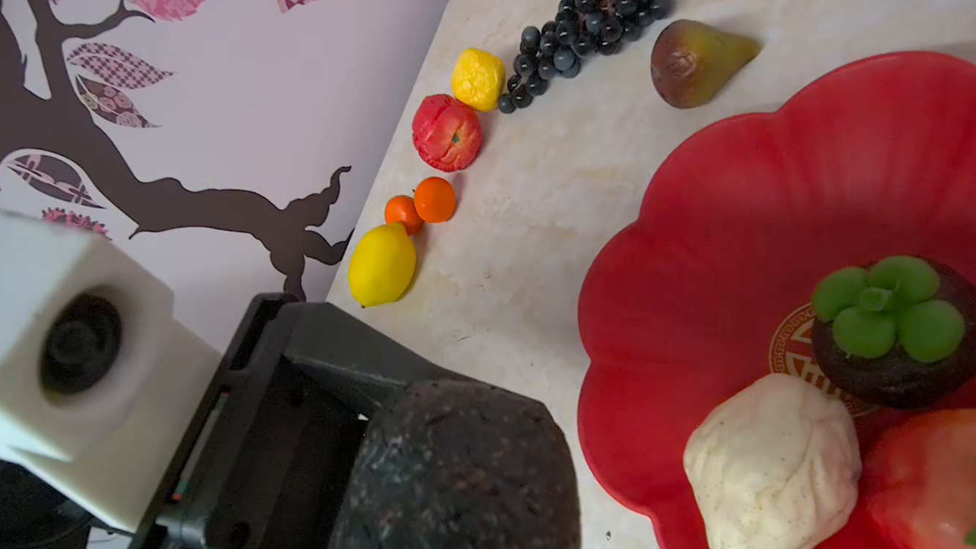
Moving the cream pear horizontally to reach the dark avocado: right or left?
left
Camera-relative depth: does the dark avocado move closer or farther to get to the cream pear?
farther
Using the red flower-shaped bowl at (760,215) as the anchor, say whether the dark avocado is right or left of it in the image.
left
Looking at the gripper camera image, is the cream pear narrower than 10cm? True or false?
true
